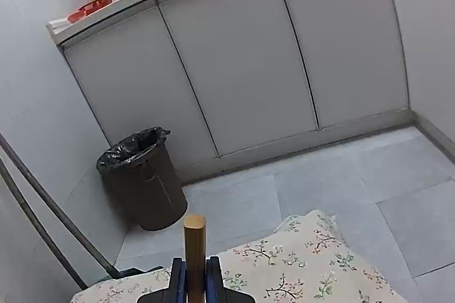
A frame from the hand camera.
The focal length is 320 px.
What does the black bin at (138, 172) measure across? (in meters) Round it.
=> 0.25 m
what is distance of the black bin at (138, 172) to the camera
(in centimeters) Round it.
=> 101 cm
